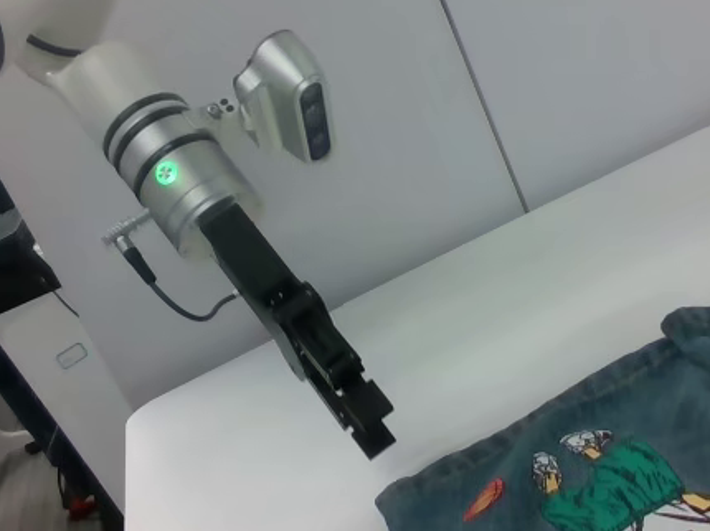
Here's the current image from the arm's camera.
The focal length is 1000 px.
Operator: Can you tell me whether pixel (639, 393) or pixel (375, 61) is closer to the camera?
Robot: Pixel (639, 393).
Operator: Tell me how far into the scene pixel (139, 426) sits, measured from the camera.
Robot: 811 mm.
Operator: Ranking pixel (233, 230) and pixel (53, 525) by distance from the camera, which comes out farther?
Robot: Pixel (53, 525).
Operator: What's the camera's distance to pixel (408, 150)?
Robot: 875 mm.
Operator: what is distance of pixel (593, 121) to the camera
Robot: 905 mm.
